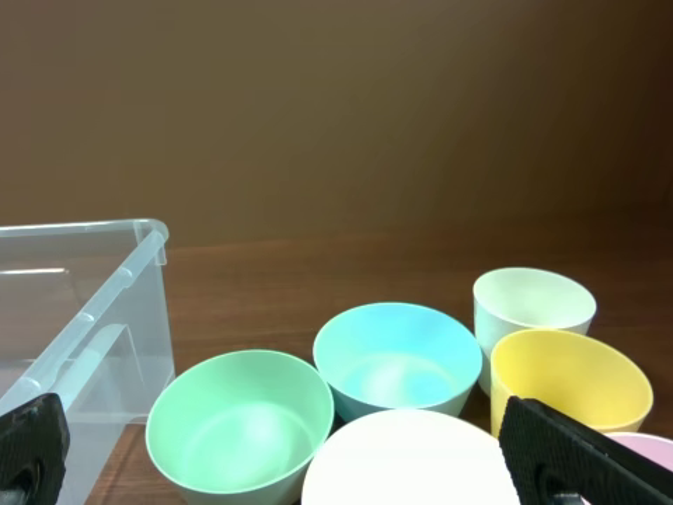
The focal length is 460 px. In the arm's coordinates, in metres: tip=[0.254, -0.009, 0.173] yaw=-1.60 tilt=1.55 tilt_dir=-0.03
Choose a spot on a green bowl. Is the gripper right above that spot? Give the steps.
Green bowl: pixel (236, 421)
Going straight down, the gripper lands: below the picture
Offset right in the picture ≈ -0.060 m
Offset up in the picture ≈ 0.176 m
Picture right, in the arm's axes = (cos(yaw), sin(yaw)) = (cos(-1.60), sin(-1.60)) = (-0.029, -1.000)
Picture up, in the arm's axes = (-sin(yaw), cos(yaw)) = (1.000, -0.029)
Move = offset right × picture right + offset up × picture up = -0.060 × (-0.029, -1.000) + 0.176 × (1.000, -0.029) = (0.178, 0.055) m
New position = tip + move = (0.254, -0.009) + (0.178, 0.055) = (0.432, 0.046) m
Distance to move = √(0.178² + 0.055²) = 0.186 m
Lined up (within 0.02 m)? 0.186 ≥ 0.02, so no
